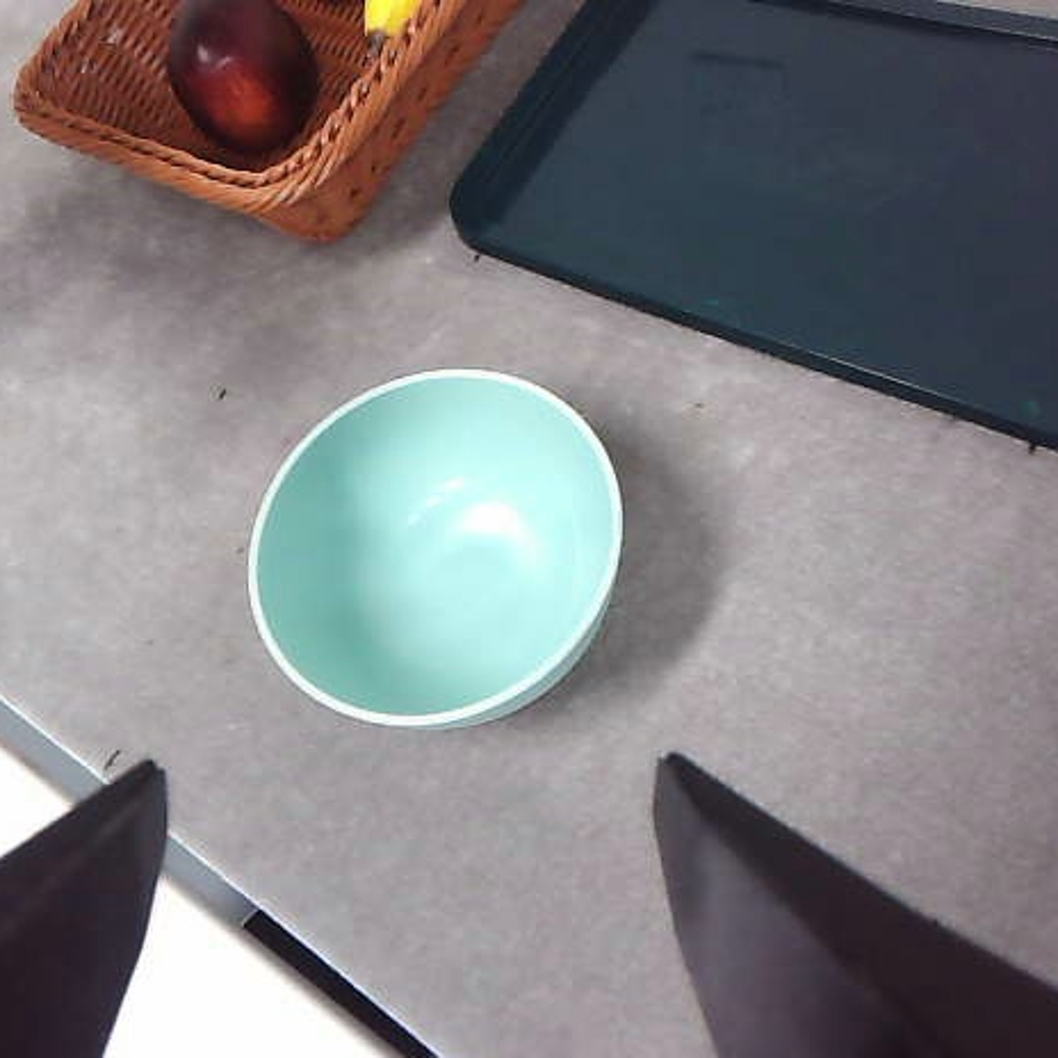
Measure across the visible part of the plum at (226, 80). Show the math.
Actual size ≈ 6.3 cm
Endpoints: (172, 80), (315, 80)
Size in the image = 315 − 172 = 143 px
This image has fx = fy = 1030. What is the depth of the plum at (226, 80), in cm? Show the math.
Distance from the camera = focal length × actual size / size in the image = 1030 × 6.3 / 143 = 45.4 cm
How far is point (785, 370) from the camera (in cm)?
35.9
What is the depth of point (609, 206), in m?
0.408
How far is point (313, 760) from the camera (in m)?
0.356
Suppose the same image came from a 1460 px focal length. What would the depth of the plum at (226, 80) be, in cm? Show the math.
Distance from the camera = focal length × actual size / size in the image = 1460 × 6.3 / 143 = 64.3 cm
